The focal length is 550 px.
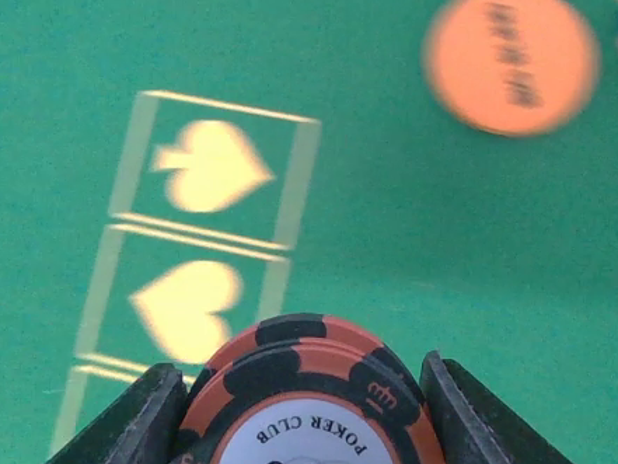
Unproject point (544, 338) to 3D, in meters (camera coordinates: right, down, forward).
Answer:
(0.070, 0.032, 0.165)

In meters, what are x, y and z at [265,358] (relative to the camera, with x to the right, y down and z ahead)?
(-0.006, 0.019, 0.082)

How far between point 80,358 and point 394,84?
13.1cm

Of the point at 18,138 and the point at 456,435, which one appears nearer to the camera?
the point at 456,435

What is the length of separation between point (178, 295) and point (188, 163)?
42mm

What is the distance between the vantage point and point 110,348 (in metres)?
0.172

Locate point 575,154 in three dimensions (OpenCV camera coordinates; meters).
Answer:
(0.082, -0.024, 0.169)

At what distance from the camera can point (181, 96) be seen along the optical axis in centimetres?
17.7

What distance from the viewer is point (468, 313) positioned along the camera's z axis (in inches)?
6.56

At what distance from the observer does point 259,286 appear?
0.560 feet

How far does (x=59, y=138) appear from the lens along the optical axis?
0.585ft

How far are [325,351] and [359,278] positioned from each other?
0.288 ft

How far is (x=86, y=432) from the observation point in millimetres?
70

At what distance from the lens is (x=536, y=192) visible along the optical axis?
169 millimetres

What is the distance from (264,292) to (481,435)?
0.355 ft

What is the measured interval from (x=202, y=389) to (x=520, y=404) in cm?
11.4

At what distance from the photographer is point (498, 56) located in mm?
170

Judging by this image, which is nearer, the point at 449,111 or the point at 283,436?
the point at 283,436

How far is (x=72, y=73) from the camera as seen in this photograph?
0.591ft
